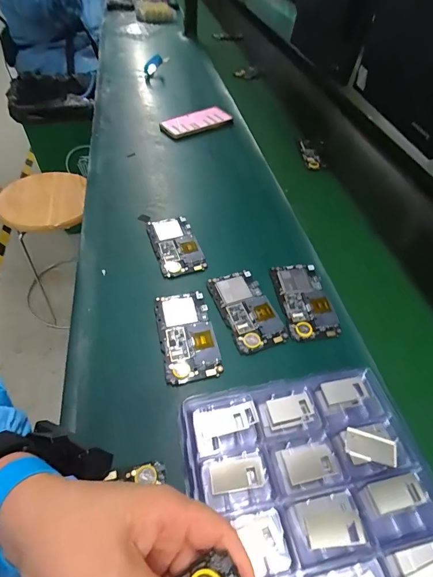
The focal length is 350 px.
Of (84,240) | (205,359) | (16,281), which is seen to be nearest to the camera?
(205,359)

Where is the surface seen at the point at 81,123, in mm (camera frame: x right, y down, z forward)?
(-466, -569, 1205)

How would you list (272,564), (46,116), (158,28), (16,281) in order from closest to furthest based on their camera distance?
1. (272,564)
2. (46,116)
3. (158,28)
4. (16,281)

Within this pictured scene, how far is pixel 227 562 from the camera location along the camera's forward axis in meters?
0.188

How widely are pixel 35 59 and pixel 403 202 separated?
149.9 cm

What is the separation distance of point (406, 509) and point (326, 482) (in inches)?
2.69

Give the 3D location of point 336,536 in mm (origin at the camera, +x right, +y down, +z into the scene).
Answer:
(95, 196, 276)

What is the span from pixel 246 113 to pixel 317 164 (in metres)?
0.454

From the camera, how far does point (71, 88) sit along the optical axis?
1.311m

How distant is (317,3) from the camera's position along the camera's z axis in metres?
1.030

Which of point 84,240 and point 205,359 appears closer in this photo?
point 205,359

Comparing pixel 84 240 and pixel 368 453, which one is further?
pixel 84 240

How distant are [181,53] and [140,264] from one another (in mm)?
878

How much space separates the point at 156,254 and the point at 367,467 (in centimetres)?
37.8

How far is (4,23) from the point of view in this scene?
1.406m

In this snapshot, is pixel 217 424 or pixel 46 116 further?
pixel 46 116

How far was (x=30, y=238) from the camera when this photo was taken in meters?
1.352

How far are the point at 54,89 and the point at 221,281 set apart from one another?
4.142ft

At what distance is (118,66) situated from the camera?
1.001 meters

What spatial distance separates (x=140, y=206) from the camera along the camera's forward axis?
0.600m

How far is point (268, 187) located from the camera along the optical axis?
695mm

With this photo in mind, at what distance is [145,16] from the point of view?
1.361 metres

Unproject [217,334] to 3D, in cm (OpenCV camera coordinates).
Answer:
(0.2, 5.8, 43.5)
